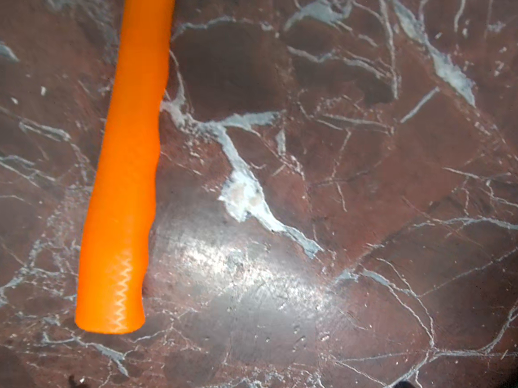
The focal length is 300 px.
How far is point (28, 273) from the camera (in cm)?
15.2
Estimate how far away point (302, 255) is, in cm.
17.1
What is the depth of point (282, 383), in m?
0.209
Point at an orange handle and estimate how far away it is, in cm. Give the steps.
Location: (125, 166)
Opposite edges: (102, 141), (160, 147)
Apparent span = √((160 − 102)² + (147 − 141)²) = 58 px
Physical span ≈ 2.2 cm
Distance from the camera = focal length × physical span / apparent span = 300 × 2.2 / 58 = 11.4 cm
